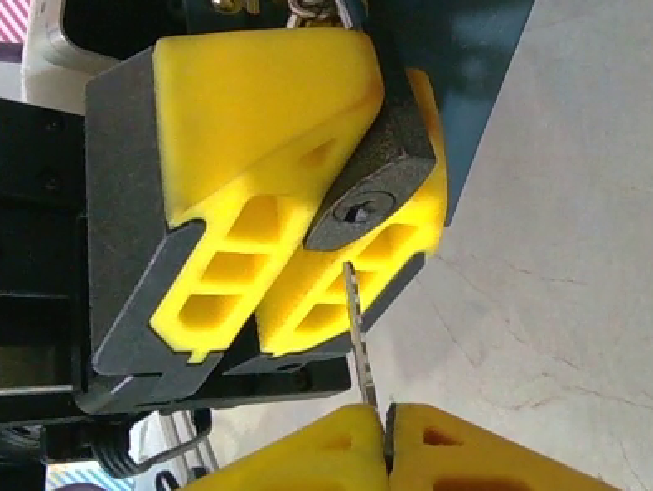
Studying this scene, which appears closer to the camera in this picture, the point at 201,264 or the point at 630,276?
the point at 201,264

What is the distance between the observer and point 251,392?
0.16m

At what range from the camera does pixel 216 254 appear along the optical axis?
0.373ft

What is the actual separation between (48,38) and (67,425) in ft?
0.33

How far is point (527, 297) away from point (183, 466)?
418 millimetres

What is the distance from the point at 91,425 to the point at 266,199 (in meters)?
0.10

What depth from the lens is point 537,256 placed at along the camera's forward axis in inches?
8.84

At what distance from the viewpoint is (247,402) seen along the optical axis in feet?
0.53

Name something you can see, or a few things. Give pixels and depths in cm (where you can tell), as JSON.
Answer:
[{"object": "padlock", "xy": [383, 176], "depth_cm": 10.6}, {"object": "key", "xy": [363, 332]}]

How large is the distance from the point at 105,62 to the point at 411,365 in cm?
18.5

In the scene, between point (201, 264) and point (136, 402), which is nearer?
point (201, 264)

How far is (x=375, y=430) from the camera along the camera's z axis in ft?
0.27

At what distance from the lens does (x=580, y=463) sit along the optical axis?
7.87 inches

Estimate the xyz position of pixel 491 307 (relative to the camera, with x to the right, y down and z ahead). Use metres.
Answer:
(0.063, 0.023, 0.245)

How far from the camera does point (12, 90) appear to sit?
0.61 metres

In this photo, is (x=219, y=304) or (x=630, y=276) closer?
(x=219, y=304)

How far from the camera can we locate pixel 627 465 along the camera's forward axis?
0.606ft

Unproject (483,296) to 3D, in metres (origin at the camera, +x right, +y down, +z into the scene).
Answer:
(0.061, 0.019, 0.251)
